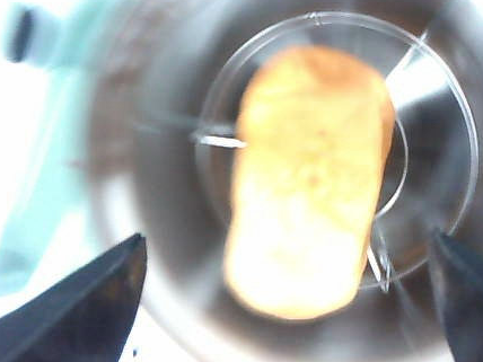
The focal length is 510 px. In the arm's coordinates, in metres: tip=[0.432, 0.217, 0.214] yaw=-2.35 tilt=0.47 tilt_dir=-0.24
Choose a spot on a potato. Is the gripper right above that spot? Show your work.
Potato: at (316, 116)
Spot straight below the gripper: (318, 224)
Offset right in the image: about -0.001 m
Offset up in the image: about 0.034 m
Image right, in the arm's axes = (cos(yaw), sin(yaw)) = (cos(-2.35), sin(-2.35)) = (-0.703, -0.711)
Image up, in the arm's axes = (-sin(yaw), cos(yaw)) = (0.711, -0.703)
Move = offset right * image right + offset up * image up = -0.001 * (-0.703, -0.711) + 0.034 * (0.711, -0.703) = (0.025, -0.023) m
New position = tip + move = (0.432, 0.217) + (0.025, -0.023) = (0.457, 0.194) m
Distance to move = sqrt(0.025^2 + (-0.023)^2) = 0.034 m
Lined up (within 0.02 m)? 0.034 >= 0.02, so no
